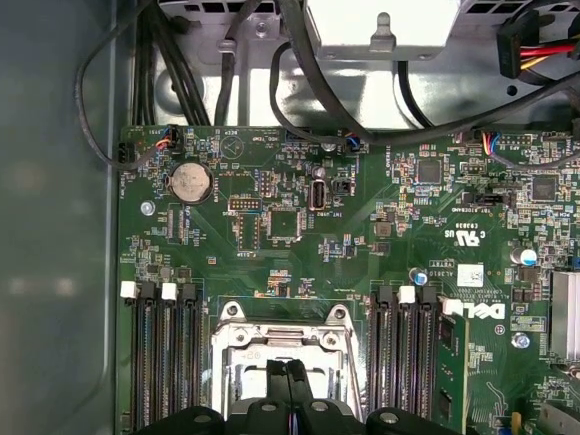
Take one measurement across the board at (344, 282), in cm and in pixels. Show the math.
Real size ≈ 22.4 cm
Opposite edges: (119, 279), (550, 286)
Size in the image = sqrt((550 - 119)^2 + (286 - 279)^2) = 431 px
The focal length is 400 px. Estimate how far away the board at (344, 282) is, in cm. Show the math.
Distance from the camera = focal length * real size / size in the image = 400 * 22.4 / 431 = 20.8 cm
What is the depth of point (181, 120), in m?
0.225
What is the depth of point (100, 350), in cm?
20.0
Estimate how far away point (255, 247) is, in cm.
20.7
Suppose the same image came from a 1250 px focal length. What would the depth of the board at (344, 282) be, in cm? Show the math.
Distance from the camera = focal length * real size / size in the image = 1250 * 22.4 / 431 = 65.0 cm
